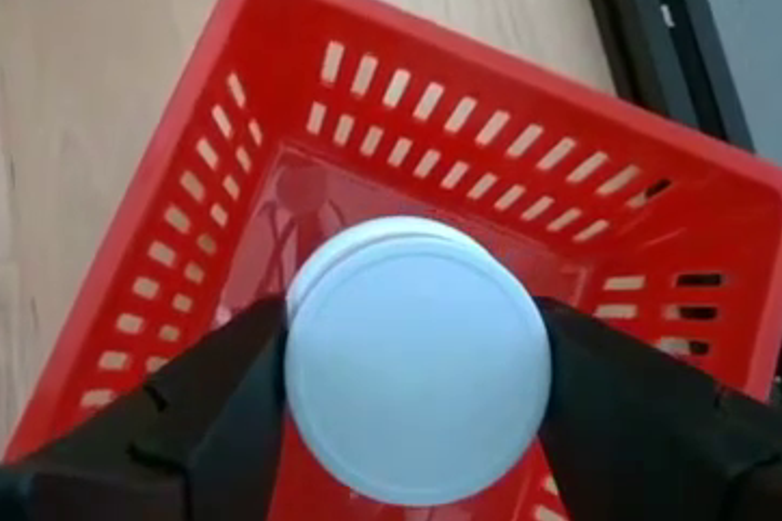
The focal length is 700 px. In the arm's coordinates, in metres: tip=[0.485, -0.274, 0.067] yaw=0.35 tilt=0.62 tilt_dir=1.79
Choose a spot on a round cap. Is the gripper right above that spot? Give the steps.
Round cap: at (415, 351)
Where the gripper would land: (404, 324)
Error right in the image ≈ -0.003 m
Error up in the image ≈ -0.005 m
Image right, in the arm's axes = (cos(yaw), sin(yaw)) = (cos(0.35), sin(0.35)) = (0.939, 0.343)
Image up, in the arm's axes = (-sin(yaw), cos(yaw)) = (-0.343, 0.939)
Move = error right * image right + error up * image up = -0.003 * (0.939, 0.343) + (-0.005) * (-0.343, 0.939) = (-0.001, -0.006) m
Target = tip + move = (0.485, -0.274) + (-0.001, -0.006) = (0.484, -0.280) m
Distance to move = sqrt((-0.001)^2 + (-0.006)^2) = 0.006 m
Lined up (within 0.02 m)? 0.006 < 0.02, so yes
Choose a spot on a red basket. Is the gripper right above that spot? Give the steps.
Red basket: at (348, 117)
Where the gripper would land: (404, 324)
Error right in the image ≈ -0.004 m
Error up in the image ≈ 0.049 m
Image right, in the arm's axes = (cos(yaw), sin(yaw)) = (cos(0.35), sin(0.35)) = (0.939, 0.343)
Image up, in the arm's axes = (-sin(yaw), cos(yaw)) = (-0.343, 0.939)
Move = error right * image right + error up * image up = -0.004 * (0.939, 0.343) + 0.049 * (-0.343, 0.939) = (-0.021, 0.045) m
Target = tip + move = (0.485, -0.274) + (-0.021, 0.045) = (0.464, -0.229) m
Distance to move = sqrt((-0.021)^2 + 0.045^2) = 0.050 m
Lined up (within 0.02 m)? 0.050 >= 0.02, so no
